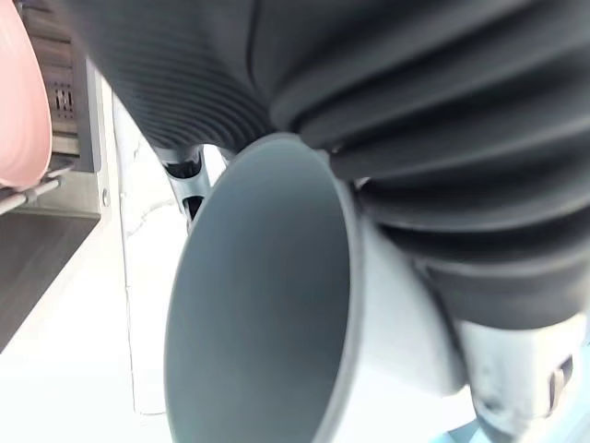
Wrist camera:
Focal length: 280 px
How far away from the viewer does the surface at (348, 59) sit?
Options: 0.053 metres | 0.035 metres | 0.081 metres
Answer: 0.053 metres
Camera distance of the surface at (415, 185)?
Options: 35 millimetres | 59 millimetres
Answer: 59 millimetres
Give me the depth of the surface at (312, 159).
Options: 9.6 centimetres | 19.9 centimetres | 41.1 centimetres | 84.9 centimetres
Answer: 9.6 centimetres
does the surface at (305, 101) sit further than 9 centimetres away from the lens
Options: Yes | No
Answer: No
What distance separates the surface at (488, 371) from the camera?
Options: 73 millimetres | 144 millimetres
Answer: 73 millimetres
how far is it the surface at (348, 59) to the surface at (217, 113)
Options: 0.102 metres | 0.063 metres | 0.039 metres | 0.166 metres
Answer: 0.063 metres
